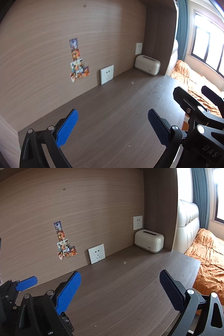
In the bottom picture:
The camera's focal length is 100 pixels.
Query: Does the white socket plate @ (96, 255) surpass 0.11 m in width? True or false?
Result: False.
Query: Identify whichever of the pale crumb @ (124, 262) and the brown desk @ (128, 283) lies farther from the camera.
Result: The pale crumb.
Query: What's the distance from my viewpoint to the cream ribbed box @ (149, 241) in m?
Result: 0.526 m.
